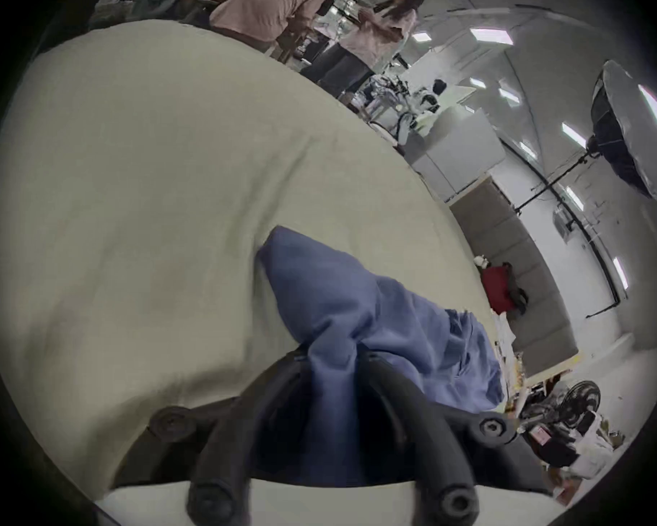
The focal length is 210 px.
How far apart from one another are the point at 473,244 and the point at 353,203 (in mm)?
1108

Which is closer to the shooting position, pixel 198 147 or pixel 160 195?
pixel 160 195

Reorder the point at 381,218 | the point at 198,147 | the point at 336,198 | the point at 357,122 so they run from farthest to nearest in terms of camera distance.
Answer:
the point at 357,122, the point at 381,218, the point at 336,198, the point at 198,147

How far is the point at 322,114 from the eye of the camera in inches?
12.86

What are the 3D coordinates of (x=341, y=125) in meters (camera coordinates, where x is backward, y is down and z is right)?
(-0.366, -0.286, 0.026)

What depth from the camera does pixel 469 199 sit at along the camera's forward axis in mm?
1057

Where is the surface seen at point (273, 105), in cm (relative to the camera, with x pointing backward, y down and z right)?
(-20.7, -20.0, -7.2)

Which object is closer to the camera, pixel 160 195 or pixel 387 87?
pixel 160 195

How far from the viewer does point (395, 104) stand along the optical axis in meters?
2.561

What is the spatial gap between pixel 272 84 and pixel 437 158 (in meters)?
3.269

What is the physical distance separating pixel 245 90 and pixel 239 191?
0.194 meters

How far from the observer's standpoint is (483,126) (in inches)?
80.02

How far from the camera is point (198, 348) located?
0.062 meters

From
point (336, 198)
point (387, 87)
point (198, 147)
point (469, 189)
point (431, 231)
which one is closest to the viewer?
point (198, 147)

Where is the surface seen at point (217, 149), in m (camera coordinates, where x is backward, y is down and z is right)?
(-0.112, -0.076, -0.076)

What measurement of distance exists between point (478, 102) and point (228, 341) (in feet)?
26.730

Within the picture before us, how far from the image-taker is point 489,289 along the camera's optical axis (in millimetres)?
728

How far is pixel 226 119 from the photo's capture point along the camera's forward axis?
13.4 cm

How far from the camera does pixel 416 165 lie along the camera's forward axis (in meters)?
2.813

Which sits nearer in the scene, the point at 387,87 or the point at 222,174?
the point at 222,174

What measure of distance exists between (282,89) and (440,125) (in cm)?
354.4

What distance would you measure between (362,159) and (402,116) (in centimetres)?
290.9

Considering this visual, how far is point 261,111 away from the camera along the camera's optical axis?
0.589ft
